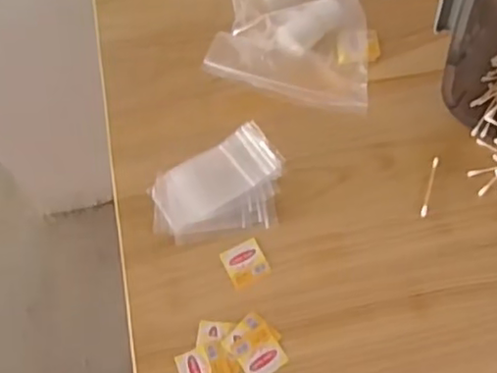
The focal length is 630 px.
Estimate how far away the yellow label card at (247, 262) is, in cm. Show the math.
Edge pixels: (226, 273), (264, 253)
Physical size: about 4.3 cm
Size in the image = sqrt((264 - 226)^2 + (273 - 253)^2) = 43 px
Distance = focal length * physical size / size in the image = 630 * 4.3 / 43 = 63.0 cm
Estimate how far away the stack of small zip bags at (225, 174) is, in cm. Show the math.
Edge pixels: (154, 181), (278, 181)
Physical size: about 12.8 cm
Size in the image = 278 - 154 = 124 px
Distance = focal length * physical size / size in the image = 630 * 12.8 / 124 = 65.0 cm
